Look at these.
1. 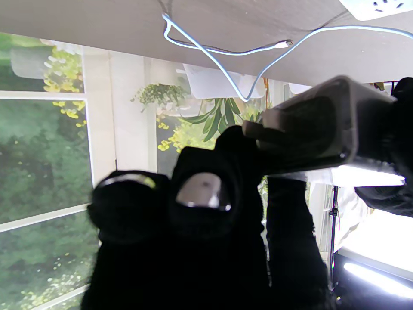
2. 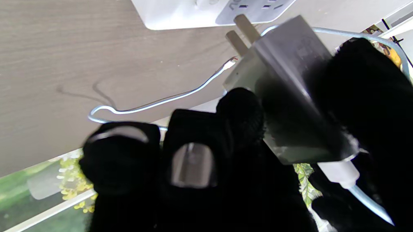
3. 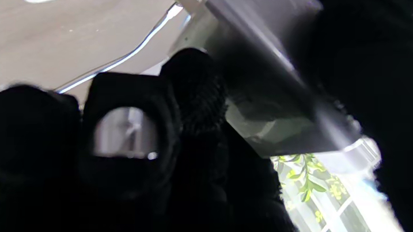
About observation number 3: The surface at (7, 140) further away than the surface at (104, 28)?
No.
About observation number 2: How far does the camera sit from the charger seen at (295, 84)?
0.084 m.
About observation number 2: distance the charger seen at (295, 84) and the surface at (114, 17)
0.114 m.
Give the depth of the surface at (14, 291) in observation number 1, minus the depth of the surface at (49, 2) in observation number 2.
0.327 m.
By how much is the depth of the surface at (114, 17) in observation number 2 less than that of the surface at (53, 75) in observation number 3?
0.125 m.
